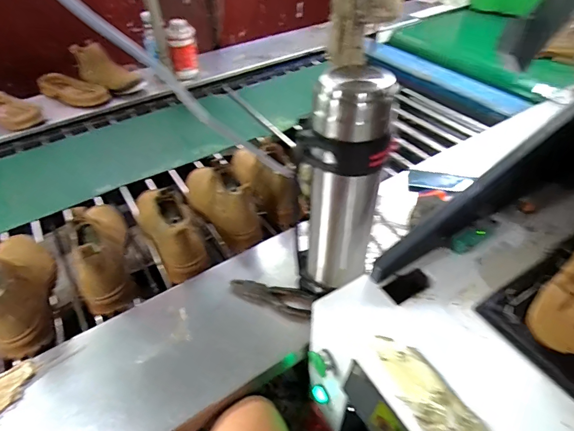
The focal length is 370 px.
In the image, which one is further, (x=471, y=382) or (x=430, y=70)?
(x=430, y=70)

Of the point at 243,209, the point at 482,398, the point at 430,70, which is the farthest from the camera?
the point at 430,70

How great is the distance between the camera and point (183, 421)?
0.56m

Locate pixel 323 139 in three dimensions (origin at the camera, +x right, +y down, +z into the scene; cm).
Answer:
(4.7, -10.0, 48.8)

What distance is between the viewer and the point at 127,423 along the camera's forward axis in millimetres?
557

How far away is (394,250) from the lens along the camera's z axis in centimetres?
52.8

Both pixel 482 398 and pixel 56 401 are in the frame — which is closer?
pixel 482 398

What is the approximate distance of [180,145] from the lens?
151.0 cm

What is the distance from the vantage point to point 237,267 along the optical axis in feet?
2.47

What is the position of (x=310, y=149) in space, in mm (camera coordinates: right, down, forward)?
(32, -91, 508)

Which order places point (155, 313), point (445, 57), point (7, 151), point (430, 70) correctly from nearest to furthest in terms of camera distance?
point (155, 313) < point (7, 151) < point (430, 70) < point (445, 57)

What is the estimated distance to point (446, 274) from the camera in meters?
0.56

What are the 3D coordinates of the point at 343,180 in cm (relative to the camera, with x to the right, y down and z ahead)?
(8.1, -5.0, 52.5)

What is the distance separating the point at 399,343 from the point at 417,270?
5.66 inches

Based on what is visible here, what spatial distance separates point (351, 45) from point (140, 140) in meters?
1.06

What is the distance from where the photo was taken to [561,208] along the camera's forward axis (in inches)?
25.31

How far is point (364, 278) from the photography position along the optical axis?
21.82 inches

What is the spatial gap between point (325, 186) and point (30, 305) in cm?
55.8

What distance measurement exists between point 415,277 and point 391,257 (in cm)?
8.7

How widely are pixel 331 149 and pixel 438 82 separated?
3.969 feet

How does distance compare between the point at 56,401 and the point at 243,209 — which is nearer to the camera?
the point at 56,401

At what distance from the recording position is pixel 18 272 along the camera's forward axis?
0.66 metres

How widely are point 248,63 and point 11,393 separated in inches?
52.90
